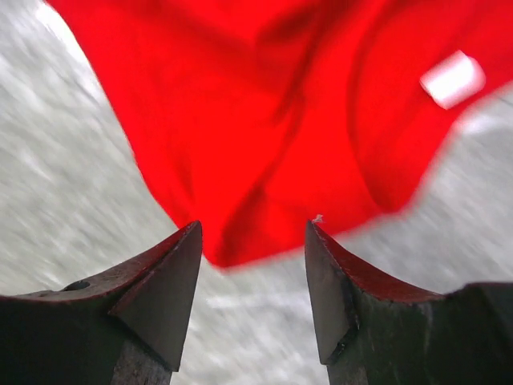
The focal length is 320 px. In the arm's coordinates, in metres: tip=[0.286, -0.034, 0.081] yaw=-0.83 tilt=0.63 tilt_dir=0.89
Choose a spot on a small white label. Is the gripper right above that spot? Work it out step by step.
Small white label: at (458, 78)
Where the gripper would land: (266, 193)
Error right in the image ≈ 0.116 m
Error up in the image ≈ 0.073 m
Image right, in the arm's axes = (cos(yaw), sin(yaw)) = (cos(-0.83), sin(-0.83)) = (0.675, -0.738)
Image up, in the arm's axes = (-sin(yaw), cos(yaw)) = (0.738, 0.675)
Move = error right × image right + error up × image up = 0.116 × (0.675, -0.738) + 0.073 × (0.738, 0.675) = (0.132, -0.036) m
New position = tip + move = (0.286, -0.034) + (0.132, -0.036) = (0.418, -0.070) m
Distance to move = √(0.132² + (-0.036)²) = 0.137 m
Lined up (within 0.02 m)? 0.137 ≥ 0.02, so no
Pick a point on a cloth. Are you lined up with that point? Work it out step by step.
Cloth: at (271, 115)
Where the gripper would land: (266, 193)
Error right in the image ≈ 0.003 m
Error up in the image ≈ 0.051 m
Image right, in the arm's axes = (cos(yaw), sin(yaw)) = (cos(-0.83), sin(-0.83)) = (0.675, -0.738)
Image up, in the arm's axes = (-sin(yaw), cos(yaw)) = (0.738, 0.675)
Move = error right × image right + error up × image up = 0.003 × (0.675, -0.738) + 0.051 × (0.738, 0.675) = (0.040, 0.032) m
New position = tip + move = (0.286, -0.034) + (0.040, 0.032) = (0.326, -0.002) m
Distance to move = √(0.040² + 0.032²) = 0.051 m
Lined up (within 0.02 m)? 0.051 ≥ 0.02, so no
